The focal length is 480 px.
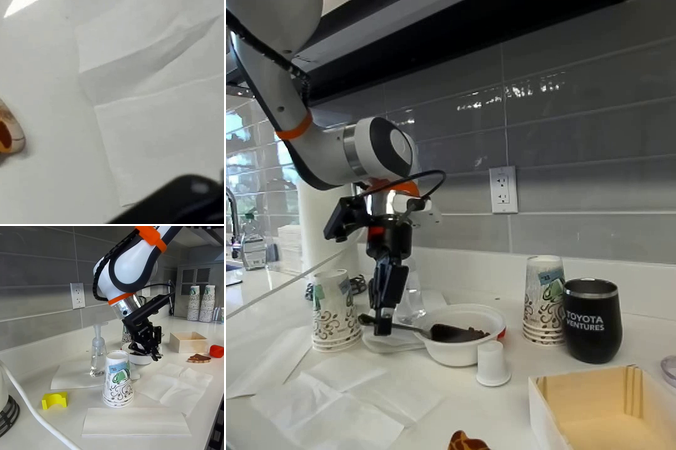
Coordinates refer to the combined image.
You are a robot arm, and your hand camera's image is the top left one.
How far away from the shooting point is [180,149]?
254 millimetres

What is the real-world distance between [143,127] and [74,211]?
2.81 inches

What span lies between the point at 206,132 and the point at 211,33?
0.169 feet

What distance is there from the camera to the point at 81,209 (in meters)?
0.29

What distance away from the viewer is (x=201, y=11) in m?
0.24

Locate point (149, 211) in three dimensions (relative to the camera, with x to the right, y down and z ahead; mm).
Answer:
(9, 23, 111)

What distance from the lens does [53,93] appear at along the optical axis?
302mm

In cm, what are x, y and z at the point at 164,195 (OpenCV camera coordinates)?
(1.3, 2.1, 11.7)

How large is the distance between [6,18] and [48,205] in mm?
122

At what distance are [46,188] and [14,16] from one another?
110mm

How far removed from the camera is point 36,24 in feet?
1.01

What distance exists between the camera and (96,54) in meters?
0.28

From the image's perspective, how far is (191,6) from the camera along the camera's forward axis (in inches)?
9.70

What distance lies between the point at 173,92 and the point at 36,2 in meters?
0.11

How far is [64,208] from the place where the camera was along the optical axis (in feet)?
0.99

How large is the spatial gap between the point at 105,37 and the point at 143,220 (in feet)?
0.60

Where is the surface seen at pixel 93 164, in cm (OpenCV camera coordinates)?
(-1.0, 3.1, 28.8)

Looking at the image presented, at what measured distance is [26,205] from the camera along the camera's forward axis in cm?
31.7
